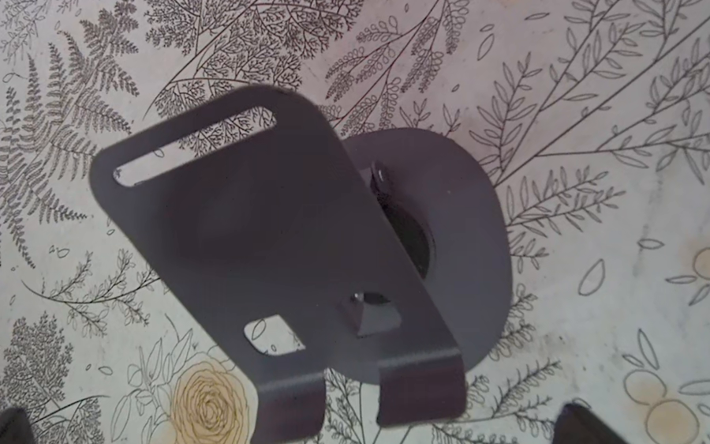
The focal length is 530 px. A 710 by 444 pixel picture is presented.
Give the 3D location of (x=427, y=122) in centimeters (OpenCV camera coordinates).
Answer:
(2.5, -3.4, 19.1)

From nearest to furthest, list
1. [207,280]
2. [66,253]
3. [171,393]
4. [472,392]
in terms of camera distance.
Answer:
[207,280] < [472,392] < [171,393] < [66,253]

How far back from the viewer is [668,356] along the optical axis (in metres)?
0.17

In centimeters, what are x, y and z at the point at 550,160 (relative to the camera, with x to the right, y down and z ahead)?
(6.1, -2.0, 17.7)

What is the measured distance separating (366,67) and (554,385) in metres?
0.12

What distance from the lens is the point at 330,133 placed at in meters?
0.10

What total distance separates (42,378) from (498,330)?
0.22 m

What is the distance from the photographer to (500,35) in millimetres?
182

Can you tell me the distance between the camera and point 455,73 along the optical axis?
0.19 m

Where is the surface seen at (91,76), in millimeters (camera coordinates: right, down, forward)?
(-137, -71, 255)

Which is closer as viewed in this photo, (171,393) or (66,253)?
(171,393)

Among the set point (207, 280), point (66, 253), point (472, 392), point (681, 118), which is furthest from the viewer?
point (66, 253)

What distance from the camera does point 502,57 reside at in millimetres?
182

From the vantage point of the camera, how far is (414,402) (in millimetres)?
132

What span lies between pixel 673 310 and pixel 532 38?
0.281 ft

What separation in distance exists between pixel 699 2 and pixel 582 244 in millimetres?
75

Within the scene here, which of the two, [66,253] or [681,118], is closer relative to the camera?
[681,118]

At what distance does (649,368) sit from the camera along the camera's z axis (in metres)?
0.17

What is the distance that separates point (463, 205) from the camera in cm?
18.6

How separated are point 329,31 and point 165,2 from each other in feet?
0.30

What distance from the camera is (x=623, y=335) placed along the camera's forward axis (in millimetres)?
170

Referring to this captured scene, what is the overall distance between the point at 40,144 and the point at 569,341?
0.26 m

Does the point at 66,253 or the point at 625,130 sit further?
the point at 66,253
